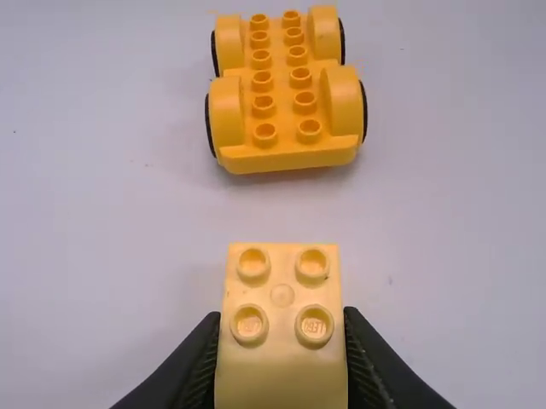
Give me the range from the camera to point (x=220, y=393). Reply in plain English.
It's 0.079 m away.
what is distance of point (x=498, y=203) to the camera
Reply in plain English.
About 0.126 m from the camera.
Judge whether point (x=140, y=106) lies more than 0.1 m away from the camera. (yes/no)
Yes
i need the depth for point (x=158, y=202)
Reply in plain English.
About 0.136 m from the camera.
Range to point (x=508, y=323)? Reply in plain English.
0.102 m from the camera.
